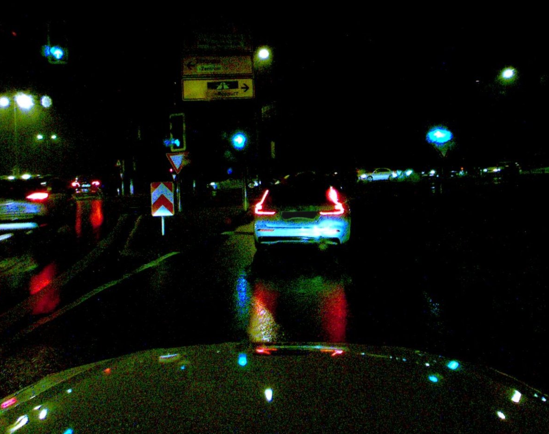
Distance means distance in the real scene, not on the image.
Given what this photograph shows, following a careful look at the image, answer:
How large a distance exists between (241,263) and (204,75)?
30.6 feet

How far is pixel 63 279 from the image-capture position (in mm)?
6744

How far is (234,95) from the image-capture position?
1526 centimetres

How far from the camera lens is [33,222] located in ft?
32.1

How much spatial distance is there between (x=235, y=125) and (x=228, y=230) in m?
26.9

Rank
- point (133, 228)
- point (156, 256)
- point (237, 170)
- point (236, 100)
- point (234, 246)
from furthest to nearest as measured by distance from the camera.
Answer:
point (237, 170)
point (236, 100)
point (133, 228)
point (234, 246)
point (156, 256)

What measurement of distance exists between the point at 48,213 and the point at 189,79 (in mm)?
7100

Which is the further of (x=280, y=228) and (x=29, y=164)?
(x=29, y=164)

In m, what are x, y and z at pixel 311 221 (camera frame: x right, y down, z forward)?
(0.63, 0.07, 7.78)

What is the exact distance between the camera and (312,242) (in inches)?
305

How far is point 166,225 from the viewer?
12.0 m

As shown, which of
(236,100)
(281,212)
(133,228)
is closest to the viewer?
(281,212)

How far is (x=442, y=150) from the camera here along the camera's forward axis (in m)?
17.4

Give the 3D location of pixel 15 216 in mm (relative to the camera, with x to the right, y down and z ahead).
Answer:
(-5602, -15, 9634)

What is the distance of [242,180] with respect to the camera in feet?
133

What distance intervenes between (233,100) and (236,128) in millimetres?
19880

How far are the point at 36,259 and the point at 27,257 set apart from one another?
0.37 meters

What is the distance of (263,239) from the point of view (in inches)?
312

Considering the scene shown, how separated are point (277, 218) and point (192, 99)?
8701mm

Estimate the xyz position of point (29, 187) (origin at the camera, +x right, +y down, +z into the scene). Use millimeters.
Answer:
(-5360, -634, 9720)

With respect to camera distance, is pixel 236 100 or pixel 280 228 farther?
pixel 236 100

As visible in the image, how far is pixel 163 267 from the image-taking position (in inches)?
289

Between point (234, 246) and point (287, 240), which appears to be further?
point (234, 246)
